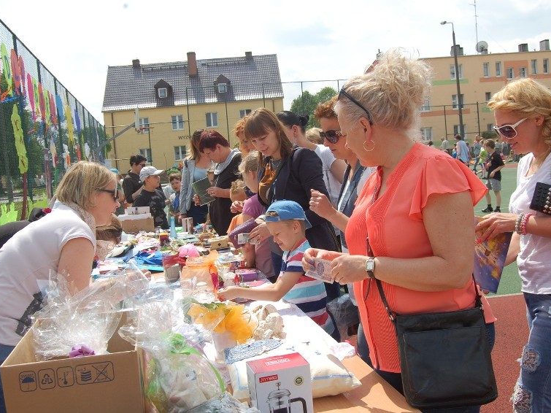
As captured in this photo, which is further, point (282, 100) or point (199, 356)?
point (282, 100)

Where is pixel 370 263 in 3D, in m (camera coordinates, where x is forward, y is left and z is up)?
(1.50, -0.29, -0.17)

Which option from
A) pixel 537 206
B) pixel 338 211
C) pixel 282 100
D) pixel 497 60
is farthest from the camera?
pixel 497 60

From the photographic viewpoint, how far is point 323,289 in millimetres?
2765

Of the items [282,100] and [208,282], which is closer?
[208,282]

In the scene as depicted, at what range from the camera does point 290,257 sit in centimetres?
265

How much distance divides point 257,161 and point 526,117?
7.62 feet

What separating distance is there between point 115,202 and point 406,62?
153 centimetres

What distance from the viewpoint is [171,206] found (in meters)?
10.7

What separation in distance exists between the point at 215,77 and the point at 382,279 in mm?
42562

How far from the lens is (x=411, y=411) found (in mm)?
1513

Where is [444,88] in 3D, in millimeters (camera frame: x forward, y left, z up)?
(40316, -13949, 9719)

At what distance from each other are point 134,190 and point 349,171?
25.2ft

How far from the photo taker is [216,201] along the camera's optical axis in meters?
5.39

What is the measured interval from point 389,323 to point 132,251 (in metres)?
3.88

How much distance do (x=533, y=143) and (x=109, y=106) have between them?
4144 centimetres

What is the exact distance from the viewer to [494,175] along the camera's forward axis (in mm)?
12161

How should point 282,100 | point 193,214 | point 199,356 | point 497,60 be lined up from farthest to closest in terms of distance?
point 497,60 > point 282,100 > point 193,214 > point 199,356

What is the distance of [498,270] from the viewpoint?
205 centimetres

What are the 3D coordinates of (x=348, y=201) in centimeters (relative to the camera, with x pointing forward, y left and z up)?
(269, -40, 3)

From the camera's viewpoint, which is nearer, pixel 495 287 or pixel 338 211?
pixel 495 287

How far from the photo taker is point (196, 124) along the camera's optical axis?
120ft

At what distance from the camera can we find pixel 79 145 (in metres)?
12.4
